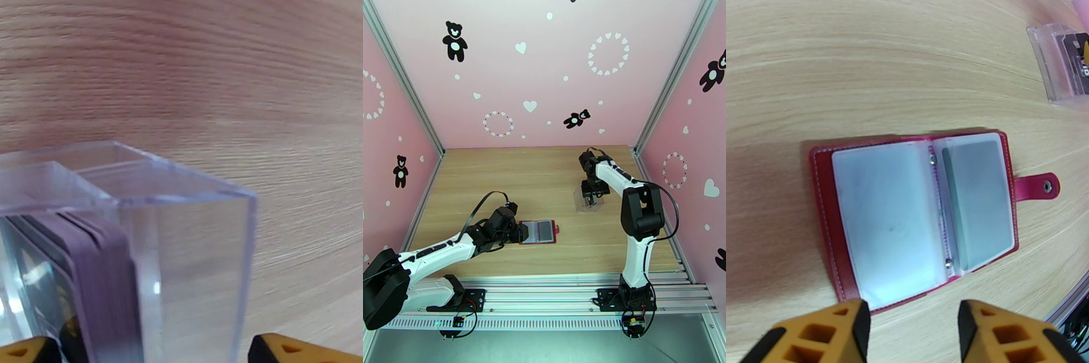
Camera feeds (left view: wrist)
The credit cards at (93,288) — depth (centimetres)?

6.8 centimetres

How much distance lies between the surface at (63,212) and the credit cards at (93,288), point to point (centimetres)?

2.1 centimetres

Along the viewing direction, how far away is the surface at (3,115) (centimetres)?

10.7 centimetres

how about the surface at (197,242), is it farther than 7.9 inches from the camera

Nope

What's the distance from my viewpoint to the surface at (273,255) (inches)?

6.7 inches

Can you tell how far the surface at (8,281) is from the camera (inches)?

4.8 inches

